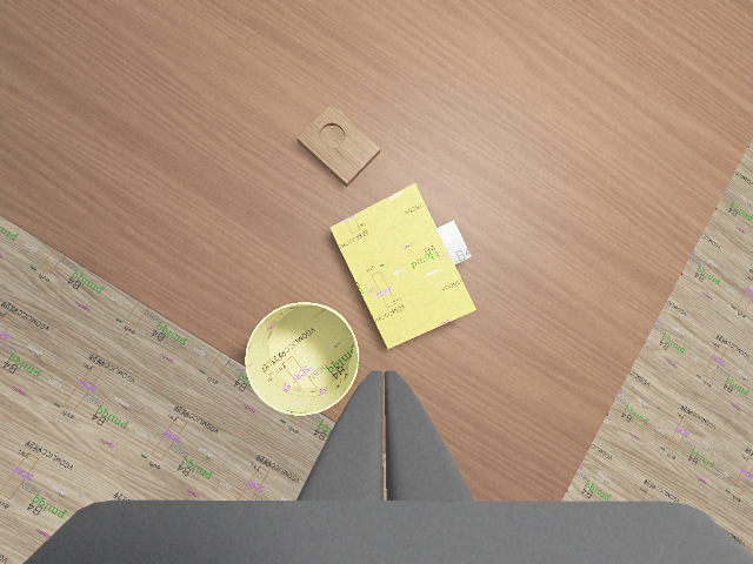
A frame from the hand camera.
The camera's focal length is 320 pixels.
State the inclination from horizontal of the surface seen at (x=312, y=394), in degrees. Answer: 87
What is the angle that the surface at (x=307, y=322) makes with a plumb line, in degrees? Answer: 90
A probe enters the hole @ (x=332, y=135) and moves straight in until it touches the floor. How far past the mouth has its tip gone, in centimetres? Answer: 0.5
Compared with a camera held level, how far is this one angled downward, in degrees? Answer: 83
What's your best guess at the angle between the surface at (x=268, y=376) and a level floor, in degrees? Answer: 88
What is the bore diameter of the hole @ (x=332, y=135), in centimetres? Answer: 2.7
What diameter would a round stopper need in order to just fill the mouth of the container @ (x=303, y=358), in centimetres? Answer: 9.0
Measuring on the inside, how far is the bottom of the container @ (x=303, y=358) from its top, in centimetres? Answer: 6.9
